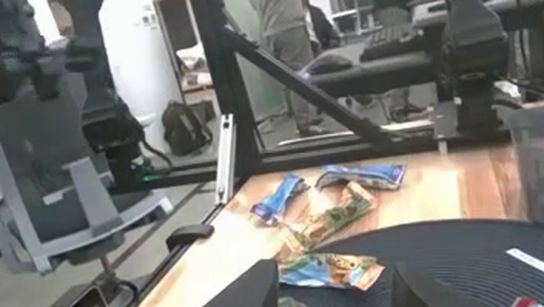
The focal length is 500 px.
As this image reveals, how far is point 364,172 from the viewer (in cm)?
66.6

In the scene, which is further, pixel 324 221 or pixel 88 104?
pixel 88 104

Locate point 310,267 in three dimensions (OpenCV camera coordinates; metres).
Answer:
(0.037, 0.111, 0.477)

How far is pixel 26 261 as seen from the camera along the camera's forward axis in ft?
5.79

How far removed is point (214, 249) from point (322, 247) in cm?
13.8

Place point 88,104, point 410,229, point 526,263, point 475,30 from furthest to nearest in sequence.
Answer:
point 88,104 > point 475,30 > point 410,229 > point 526,263

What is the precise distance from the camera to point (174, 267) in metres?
0.57

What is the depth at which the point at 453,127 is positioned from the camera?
73.6 centimetres

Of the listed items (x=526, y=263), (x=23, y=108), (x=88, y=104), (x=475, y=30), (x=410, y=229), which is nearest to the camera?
(x=526, y=263)

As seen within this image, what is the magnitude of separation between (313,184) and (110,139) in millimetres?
390

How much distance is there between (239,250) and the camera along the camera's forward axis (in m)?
0.58

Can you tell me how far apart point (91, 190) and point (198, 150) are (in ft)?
9.91

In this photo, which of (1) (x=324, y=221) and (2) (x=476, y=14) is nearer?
(1) (x=324, y=221)

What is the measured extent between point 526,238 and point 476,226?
2.08 inches

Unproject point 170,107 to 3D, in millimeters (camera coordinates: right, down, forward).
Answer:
(-955, -426, 4814)

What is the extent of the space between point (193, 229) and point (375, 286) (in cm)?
29.1

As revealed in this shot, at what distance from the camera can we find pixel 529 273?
39.8 centimetres

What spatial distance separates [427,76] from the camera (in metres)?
1.17

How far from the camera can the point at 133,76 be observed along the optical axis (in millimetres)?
4584

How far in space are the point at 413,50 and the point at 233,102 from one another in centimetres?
61.9

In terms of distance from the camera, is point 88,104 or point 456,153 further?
point 88,104

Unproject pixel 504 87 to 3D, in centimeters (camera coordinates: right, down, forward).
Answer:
(33.0, -9.3, 70.7)

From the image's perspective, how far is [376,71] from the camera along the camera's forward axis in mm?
1187
